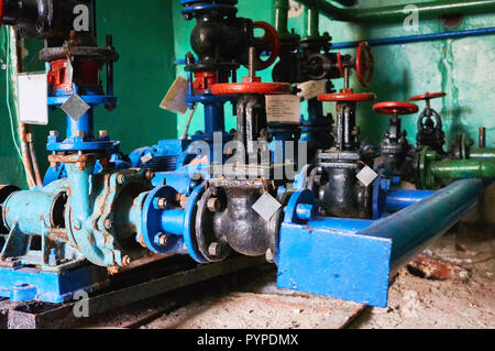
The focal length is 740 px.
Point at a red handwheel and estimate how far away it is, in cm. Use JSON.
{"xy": [252, 87], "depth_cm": 212.3}
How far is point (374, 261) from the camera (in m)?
1.661
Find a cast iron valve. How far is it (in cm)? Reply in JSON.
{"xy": [395, 140], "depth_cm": 339.1}
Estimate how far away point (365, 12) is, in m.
4.182
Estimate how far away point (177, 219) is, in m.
2.216
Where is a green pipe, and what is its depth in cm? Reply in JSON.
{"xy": [311, 23], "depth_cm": 391.5}
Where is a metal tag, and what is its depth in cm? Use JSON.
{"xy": [33, 98], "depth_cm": 242.1}
